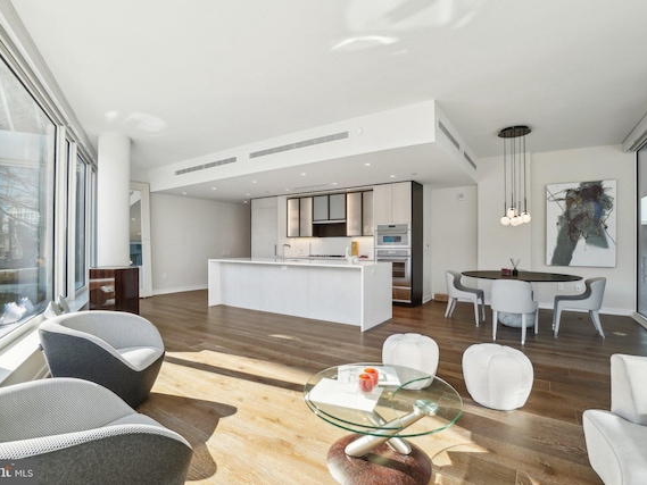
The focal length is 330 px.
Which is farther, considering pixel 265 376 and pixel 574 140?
pixel 574 140

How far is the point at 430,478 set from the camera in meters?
1.71

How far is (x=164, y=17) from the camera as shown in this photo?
2615mm

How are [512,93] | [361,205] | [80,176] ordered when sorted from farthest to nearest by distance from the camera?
[361,205], [80,176], [512,93]

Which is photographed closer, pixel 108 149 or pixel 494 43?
pixel 494 43

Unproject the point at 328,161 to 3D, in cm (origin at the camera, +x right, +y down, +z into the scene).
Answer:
(7, -125, 507)

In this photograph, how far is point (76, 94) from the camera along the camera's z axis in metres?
3.92

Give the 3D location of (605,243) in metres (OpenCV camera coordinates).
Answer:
(4.97, 0.02, 5.80)

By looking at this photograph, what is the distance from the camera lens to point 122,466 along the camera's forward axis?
1.04m

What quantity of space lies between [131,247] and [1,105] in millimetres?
5335

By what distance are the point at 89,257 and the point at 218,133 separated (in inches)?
137

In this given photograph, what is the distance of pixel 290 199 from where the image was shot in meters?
8.50

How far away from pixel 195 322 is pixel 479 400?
13.4ft

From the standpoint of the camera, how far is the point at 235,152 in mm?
6079

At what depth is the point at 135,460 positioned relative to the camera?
1087 mm

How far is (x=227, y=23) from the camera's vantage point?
2680 millimetres

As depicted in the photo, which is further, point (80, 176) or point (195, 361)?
point (80, 176)

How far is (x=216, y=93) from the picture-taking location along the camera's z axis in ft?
12.8

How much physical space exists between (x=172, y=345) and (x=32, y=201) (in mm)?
2114

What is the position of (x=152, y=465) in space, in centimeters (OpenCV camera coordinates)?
(-59, 77, 113)

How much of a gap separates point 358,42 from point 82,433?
322cm

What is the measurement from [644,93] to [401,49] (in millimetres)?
3169

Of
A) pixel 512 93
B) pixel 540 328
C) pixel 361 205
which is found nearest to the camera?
pixel 512 93
